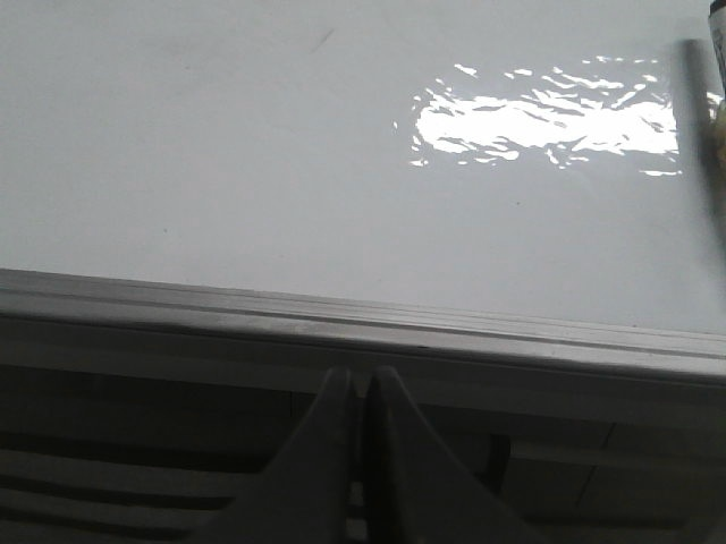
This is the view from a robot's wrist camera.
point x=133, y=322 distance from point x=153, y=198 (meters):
0.057
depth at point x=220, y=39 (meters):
0.272
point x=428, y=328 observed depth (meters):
0.241
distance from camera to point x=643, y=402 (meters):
0.256
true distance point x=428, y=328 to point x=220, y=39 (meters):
0.170
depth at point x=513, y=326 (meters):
0.242
